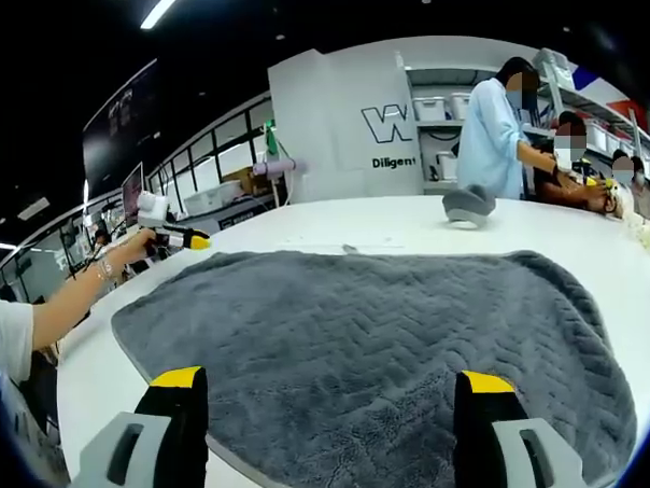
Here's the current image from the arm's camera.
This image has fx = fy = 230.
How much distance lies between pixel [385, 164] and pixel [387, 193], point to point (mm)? 341
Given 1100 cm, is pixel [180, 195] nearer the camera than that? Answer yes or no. yes
